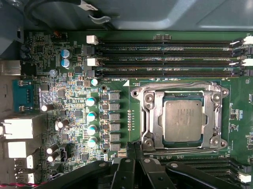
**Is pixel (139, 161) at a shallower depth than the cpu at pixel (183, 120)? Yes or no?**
Yes

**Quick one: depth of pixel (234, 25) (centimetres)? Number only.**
15.0

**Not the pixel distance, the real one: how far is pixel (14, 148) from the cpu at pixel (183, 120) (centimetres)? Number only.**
15.9

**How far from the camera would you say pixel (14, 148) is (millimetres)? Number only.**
133

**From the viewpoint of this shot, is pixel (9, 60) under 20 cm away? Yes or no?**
Yes

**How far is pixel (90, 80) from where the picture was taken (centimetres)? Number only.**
15.8

